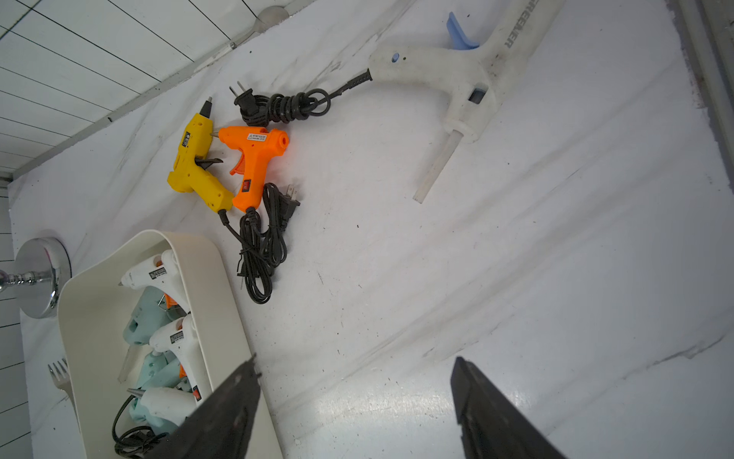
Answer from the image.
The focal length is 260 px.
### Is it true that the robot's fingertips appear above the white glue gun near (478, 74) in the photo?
No.

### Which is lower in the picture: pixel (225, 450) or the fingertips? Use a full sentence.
Pixel (225, 450) is lower in the picture.

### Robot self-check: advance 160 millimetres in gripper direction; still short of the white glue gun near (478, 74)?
yes

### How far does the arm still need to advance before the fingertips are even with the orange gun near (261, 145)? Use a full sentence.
The fingertips would come level with the orange gun near (261, 145) after a forward move of 271 millimetres.

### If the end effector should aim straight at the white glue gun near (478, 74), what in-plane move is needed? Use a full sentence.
Aligning the claw with the white glue gun near (478, 74) in the gripper's frame takes 110 millimetres to the right and 102 millimetres up.

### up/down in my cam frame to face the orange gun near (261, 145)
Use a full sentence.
For the fingers to point right at the orange gun near (261, 145), the wrist-cam view says move up.

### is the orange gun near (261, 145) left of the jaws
yes

